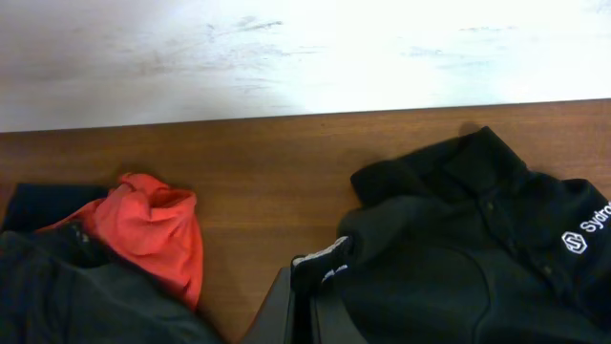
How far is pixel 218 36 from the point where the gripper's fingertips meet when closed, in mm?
248

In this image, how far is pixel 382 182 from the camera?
0.364 metres

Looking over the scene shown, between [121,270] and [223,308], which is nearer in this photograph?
[121,270]

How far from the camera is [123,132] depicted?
1.459 ft

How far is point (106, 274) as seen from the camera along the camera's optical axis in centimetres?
32.1

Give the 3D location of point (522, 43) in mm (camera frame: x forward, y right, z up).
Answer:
(289, 204, 122)

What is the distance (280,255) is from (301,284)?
308mm

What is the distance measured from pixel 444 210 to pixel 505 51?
17.2 cm

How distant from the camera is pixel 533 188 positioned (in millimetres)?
336

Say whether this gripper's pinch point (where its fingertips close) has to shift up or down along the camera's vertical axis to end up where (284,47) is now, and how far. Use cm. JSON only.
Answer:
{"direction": "up", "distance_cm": 15.1}

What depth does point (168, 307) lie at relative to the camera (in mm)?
323

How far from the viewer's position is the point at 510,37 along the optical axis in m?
0.281

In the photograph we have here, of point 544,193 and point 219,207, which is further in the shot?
point 219,207

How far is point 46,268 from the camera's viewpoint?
349 millimetres

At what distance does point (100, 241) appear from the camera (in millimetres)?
347

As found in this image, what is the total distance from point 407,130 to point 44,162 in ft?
1.684

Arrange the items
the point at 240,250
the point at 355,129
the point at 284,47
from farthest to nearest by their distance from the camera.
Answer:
the point at 355,129, the point at 240,250, the point at 284,47

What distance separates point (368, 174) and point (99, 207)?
32.0cm

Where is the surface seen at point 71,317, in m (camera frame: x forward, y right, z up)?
(0.343, -0.263, -0.162)

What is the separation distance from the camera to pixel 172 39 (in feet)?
0.902

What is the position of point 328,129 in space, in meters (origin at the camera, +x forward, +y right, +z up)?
(0.415, 0.030, 0.058)

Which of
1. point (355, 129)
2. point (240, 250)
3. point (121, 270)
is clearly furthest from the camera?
point (355, 129)

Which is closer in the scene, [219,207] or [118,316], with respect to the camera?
[118,316]

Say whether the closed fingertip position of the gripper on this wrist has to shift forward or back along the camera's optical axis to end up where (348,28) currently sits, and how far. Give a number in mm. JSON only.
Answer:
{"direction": "forward", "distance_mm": 170}

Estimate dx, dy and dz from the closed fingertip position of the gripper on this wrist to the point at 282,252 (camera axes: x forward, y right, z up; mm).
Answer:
(283, -29, -64)

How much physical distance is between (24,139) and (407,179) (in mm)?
549

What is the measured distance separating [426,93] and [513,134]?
128 mm
